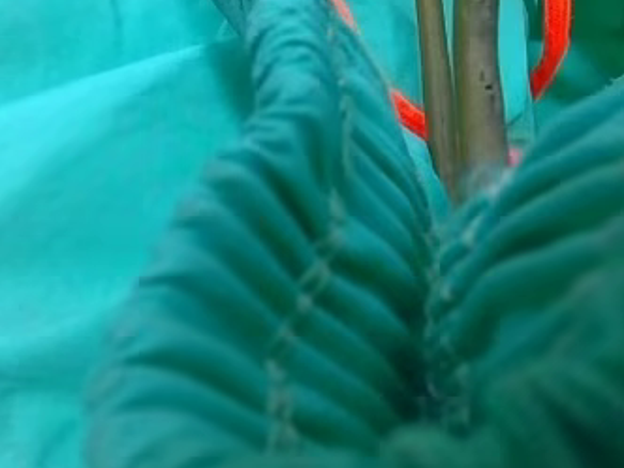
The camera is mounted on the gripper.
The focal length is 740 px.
estimated depth of the surface at (557, 59) ... 0.127 m
the surface at (282, 465) ↔ the surface at (47, 282) distance ... 0.075 m
the surface at (47, 282) z-depth ... 0.124 m
measured depth of the surface at (140, 326) ... 0.076 m
